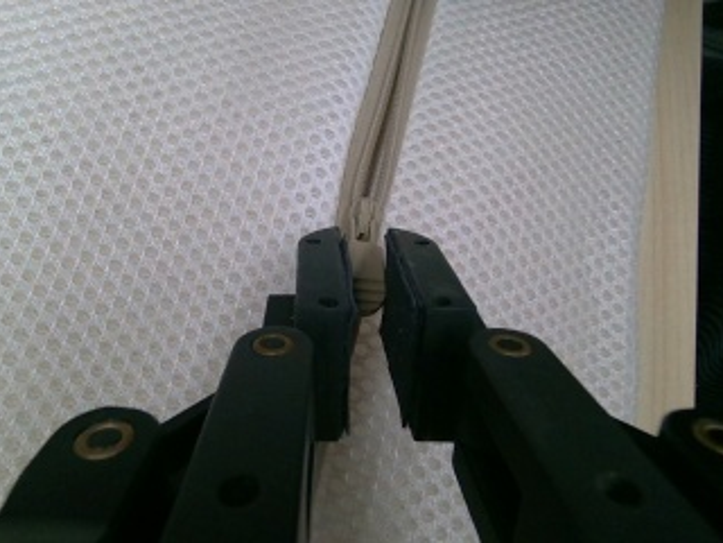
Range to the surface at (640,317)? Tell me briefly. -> The surface at (640,317) has a depth from the camera of 14.2 cm.
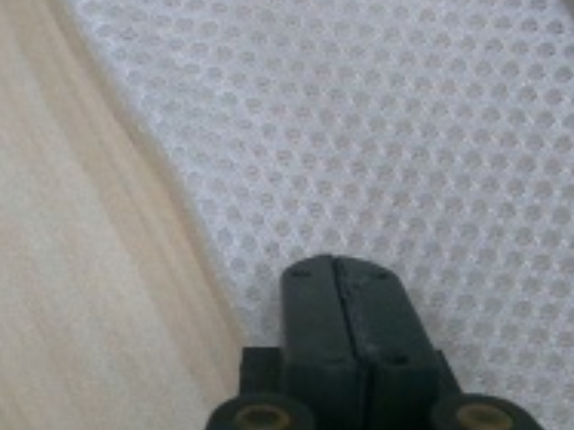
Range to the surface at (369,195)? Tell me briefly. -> The surface at (369,195) has a depth from the camera of 11.4 cm.
